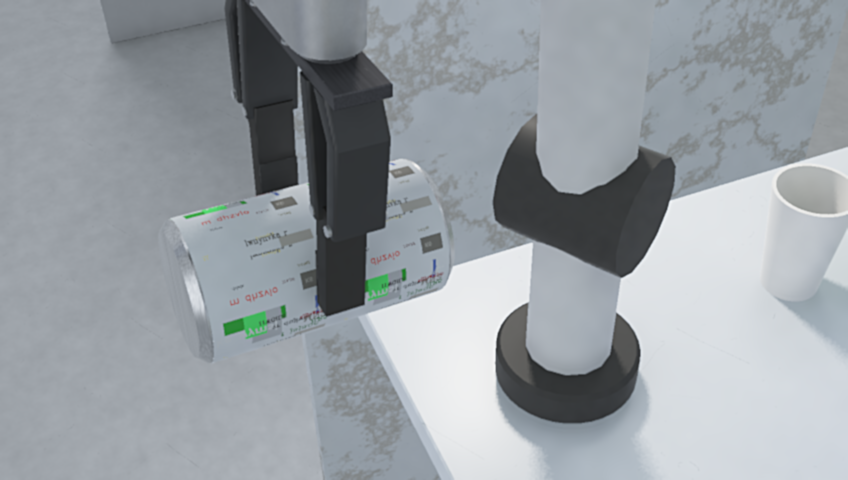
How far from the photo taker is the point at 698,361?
0.875m

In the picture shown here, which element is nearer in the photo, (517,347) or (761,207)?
(517,347)

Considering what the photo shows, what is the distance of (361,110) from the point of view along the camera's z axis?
35.8 centimetres

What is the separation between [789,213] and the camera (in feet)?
2.822

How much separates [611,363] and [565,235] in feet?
0.550

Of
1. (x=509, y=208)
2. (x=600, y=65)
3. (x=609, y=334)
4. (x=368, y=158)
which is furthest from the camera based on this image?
(x=609, y=334)

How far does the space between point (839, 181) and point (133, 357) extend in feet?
4.993

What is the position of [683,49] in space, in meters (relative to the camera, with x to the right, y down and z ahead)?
(0.311, -0.229, 1.212)

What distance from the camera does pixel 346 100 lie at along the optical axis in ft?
1.134

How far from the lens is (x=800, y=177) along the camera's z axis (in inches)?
35.63

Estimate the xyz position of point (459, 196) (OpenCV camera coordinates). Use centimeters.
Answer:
(4.3, -5.2, 121.7)

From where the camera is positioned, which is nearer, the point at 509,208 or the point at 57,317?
the point at 509,208

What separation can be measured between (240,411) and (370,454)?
0.538 meters

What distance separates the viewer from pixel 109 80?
282.1 centimetres

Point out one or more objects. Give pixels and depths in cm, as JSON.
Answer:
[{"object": "can", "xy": [270, 264], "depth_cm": 42.4}]

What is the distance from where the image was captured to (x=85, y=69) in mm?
2867

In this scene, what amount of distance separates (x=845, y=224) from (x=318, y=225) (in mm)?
607

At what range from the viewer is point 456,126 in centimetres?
114.7
